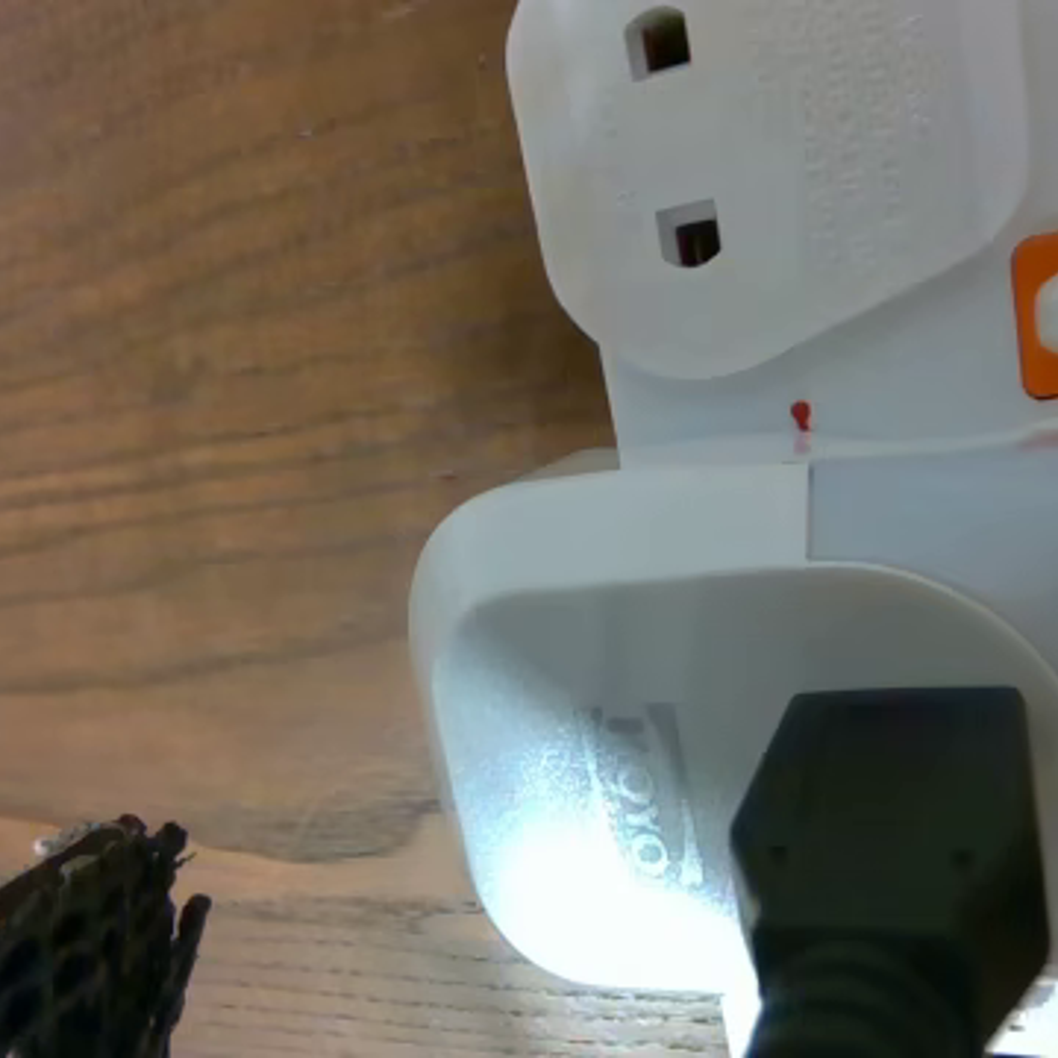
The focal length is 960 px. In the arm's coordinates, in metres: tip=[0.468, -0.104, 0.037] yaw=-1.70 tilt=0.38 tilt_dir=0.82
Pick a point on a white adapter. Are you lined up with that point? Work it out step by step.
White adapter: at (900, 204)
Where the gripper would land: (606, 874)
Error right in the picture: about 0.023 m
Error up in the picture: about 0.064 m
Picture right, in the arm's axes = (cos(yaw), sin(yaw)) = (cos(-1.70), sin(-1.70)) = (-0.129, -0.992)
Picture up, in the arm's axes = (-sin(yaw), cos(yaw)) = (0.992, -0.129)
Move = error right * picture right + error up * picture up = 0.023 * (-0.129, -0.992) + 0.064 * (0.992, -0.129) = (0.061, -0.031) m
Target = tip + move = (0.468, -0.104) + (0.061, -0.031) = (0.529, -0.135) m
Distance to move = sqrt(0.061^2 + (-0.031)^2) = 0.068 m
Lined up (within 0.02 m)? 0.068 >= 0.02, so no
